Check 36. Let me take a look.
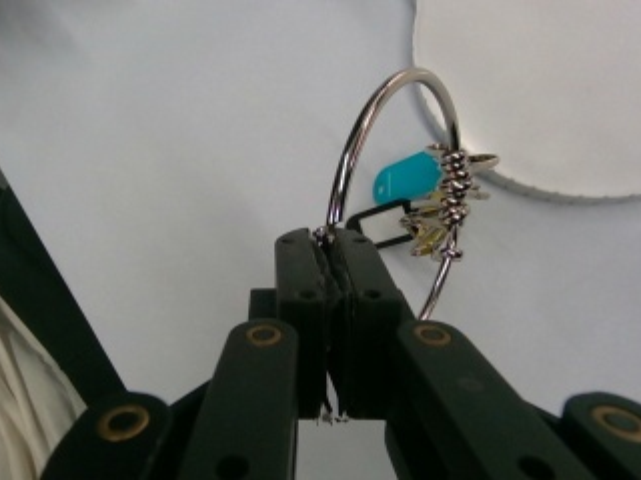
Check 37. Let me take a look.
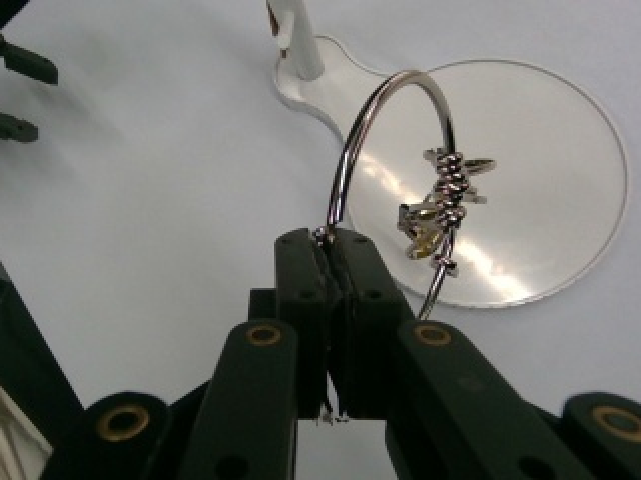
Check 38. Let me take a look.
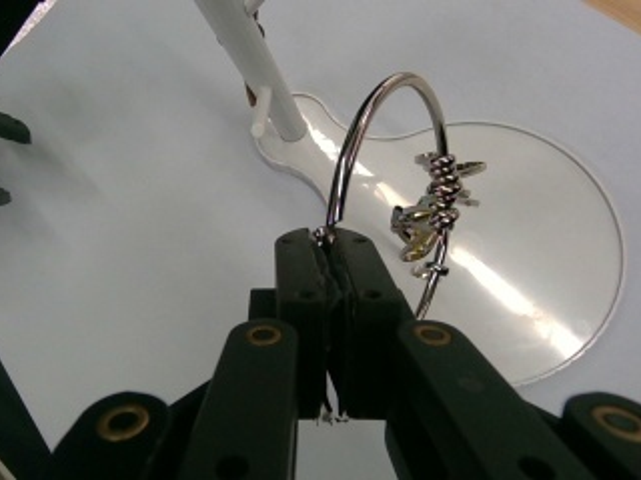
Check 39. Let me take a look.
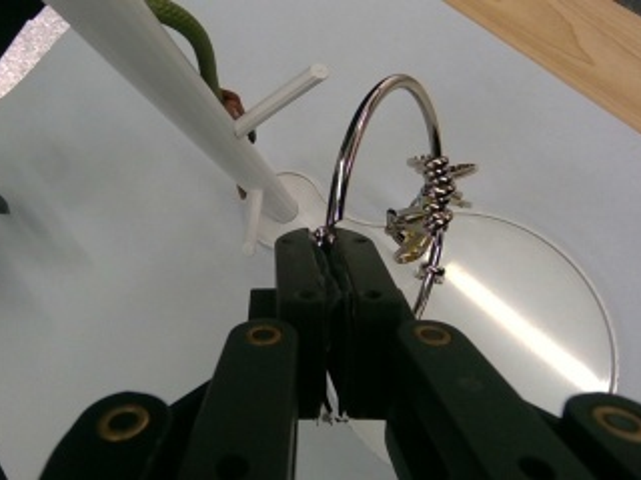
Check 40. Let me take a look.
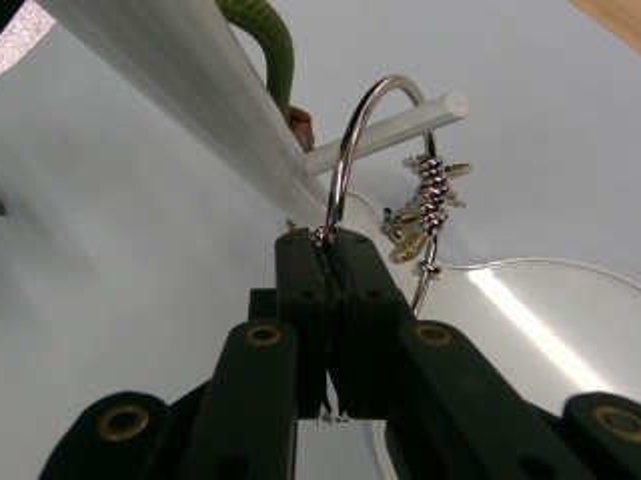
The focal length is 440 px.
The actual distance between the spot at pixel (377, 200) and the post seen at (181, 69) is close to 0.217 m.
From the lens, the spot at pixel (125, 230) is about 0.304 m away.
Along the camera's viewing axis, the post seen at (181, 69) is 0.063 m out.
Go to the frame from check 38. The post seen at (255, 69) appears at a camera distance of 0.231 m.
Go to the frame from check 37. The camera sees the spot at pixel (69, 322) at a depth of 0.344 m.
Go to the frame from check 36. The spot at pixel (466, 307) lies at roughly 0.233 m from the camera.
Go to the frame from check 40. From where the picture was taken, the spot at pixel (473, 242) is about 0.259 m away.
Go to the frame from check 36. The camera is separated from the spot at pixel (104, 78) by 0.296 m.
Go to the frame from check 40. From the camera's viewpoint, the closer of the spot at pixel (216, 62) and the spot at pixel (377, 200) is the spot at pixel (216, 62).
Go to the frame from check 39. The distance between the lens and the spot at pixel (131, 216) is 0.350 m.
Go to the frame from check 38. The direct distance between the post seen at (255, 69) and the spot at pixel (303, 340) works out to 0.191 m.
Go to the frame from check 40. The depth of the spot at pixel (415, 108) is 0.110 m.
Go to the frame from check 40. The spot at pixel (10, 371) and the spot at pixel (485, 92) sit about 0.382 m from each other.
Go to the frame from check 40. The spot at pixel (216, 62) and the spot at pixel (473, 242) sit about 0.219 m from each other.
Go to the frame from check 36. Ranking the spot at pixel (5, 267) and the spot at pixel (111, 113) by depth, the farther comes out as the spot at pixel (5, 267).
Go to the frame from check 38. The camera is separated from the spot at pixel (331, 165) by 0.308 m.
